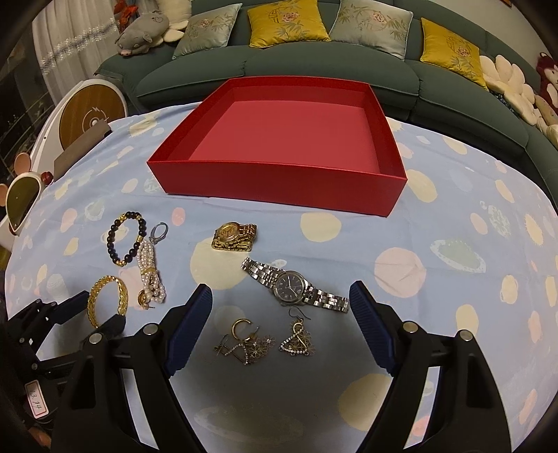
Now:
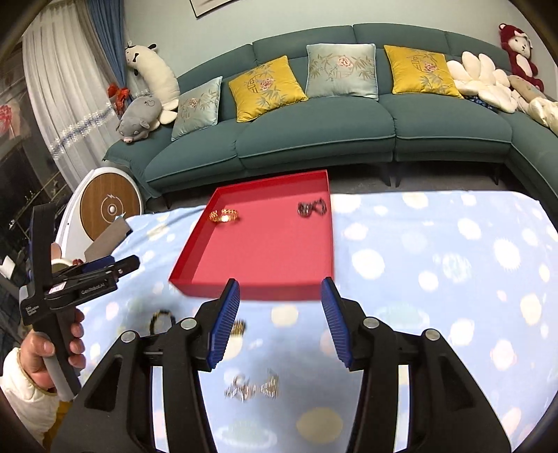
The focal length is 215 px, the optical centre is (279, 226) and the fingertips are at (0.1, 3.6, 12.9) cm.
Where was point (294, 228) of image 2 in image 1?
[329, 128]
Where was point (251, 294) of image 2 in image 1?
[271, 191]
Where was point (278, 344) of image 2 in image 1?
[314, 269]
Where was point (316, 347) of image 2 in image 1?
[372, 279]
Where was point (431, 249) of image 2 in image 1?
[476, 194]
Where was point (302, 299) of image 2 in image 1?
[344, 209]
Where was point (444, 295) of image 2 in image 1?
[493, 243]
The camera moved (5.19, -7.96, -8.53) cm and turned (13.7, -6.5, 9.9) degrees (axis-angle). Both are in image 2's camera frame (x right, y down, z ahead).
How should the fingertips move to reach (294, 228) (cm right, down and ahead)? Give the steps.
In image 1: (329, 128)
Lens distortion: too large to triangulate
Depth by eye ≈ 37.1 cm
Right of the camera ≈ 2.7 cm
Down from the camera ≈ 0.5 cm
Offset = (right, down, depth) − fingertips = (2.7, 0.5, 37.1) − (0.1, 3.6, 12.9) = (2.6, -3.1, 24.2) cm
Would closing now pinch that exact spot? no
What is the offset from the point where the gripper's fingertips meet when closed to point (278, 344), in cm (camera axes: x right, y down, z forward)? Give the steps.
In image 1: (314, 269)
Lens distortion: large, but it has little effect on this depth
Corrected for the turn = (314, 269) rotated by (-13.7, 6.5, -9.9) degrees = (356, 318)
Disparity in x = 356 − 278 = 78 px
Pixels from centre = 356 − 279 = 77 px
Depth = (focal length × move right − pixels from centre × move ahead) ÷ disparity = (215 × 5.19 − 77 × (-8.53)) ÷ 78 = (1115.85 − (-656.81)) ÷ 78 = 1772.66 ÷ 78 = 22.7 cm
Right of the camera ≈ -0.1 cm
Down from the camera ≈ 14.0 cm
Offset = (right, down, depth) − fingertips = (-0.1, 14.0, 22.7) − (0.1, 3.6, 12.9) = (-0.2, 10.4, 9.8) cm
Would closing now pinch that exact spot? no
